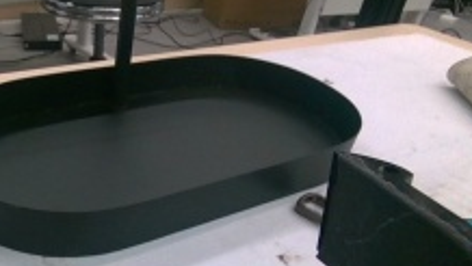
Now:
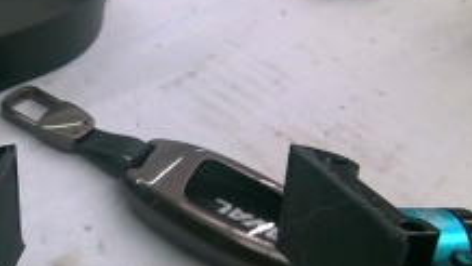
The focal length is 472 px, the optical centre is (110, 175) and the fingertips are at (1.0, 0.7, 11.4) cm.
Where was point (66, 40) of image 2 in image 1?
[325, 163]
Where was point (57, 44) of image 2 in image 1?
[322, 165]
